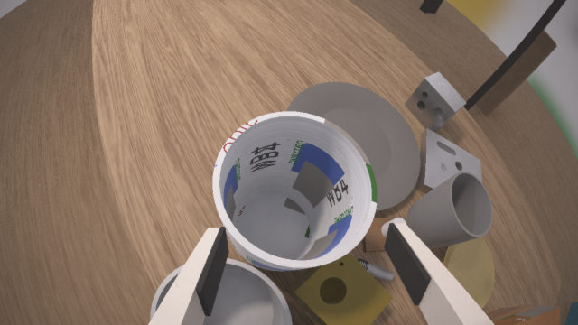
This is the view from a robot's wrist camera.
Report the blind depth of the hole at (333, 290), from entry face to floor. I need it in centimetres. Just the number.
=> 2.0
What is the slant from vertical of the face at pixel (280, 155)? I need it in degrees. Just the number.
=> 1
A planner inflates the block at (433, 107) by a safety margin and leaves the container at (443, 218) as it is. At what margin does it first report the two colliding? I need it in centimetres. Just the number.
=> 12.6
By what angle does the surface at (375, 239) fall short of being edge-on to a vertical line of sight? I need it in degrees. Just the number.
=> 90
